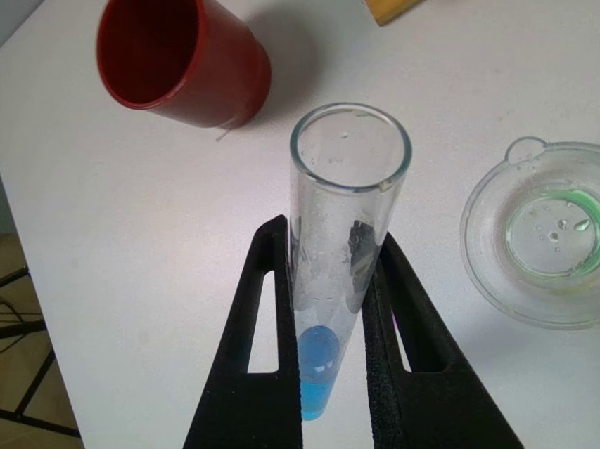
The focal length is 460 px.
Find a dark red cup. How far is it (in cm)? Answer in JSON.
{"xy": [197, 57], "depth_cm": 24.4}
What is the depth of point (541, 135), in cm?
25.2
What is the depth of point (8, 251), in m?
1.74
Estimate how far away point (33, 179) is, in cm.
44.8
